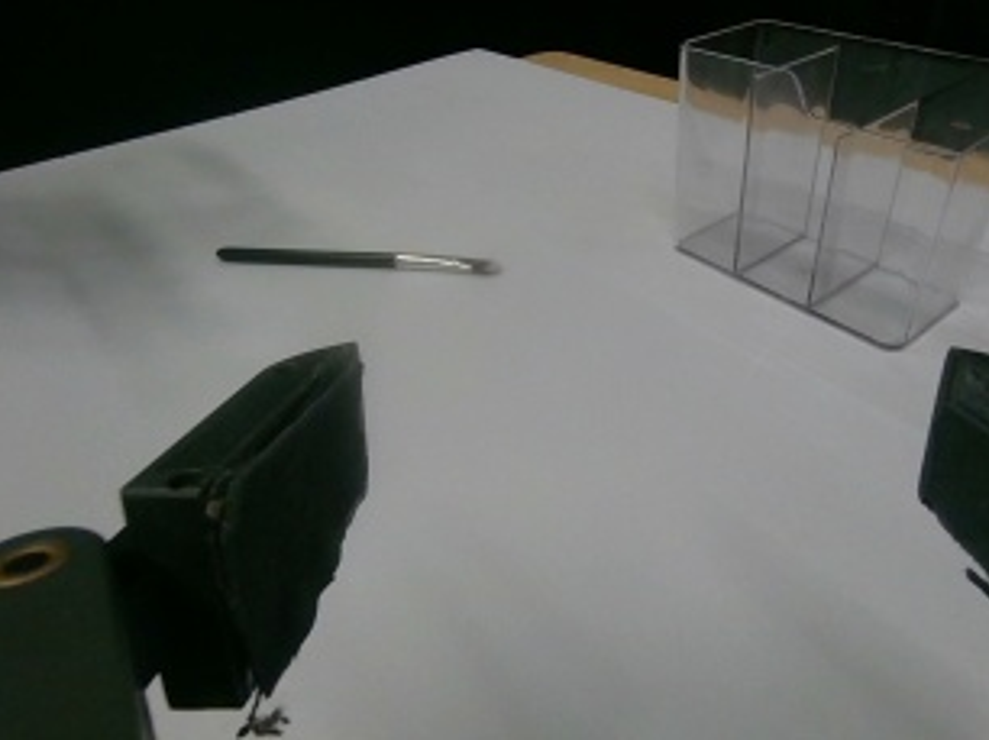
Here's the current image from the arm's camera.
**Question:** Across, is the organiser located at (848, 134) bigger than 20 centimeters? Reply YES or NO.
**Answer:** NO

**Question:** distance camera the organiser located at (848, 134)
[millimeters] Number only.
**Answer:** 257

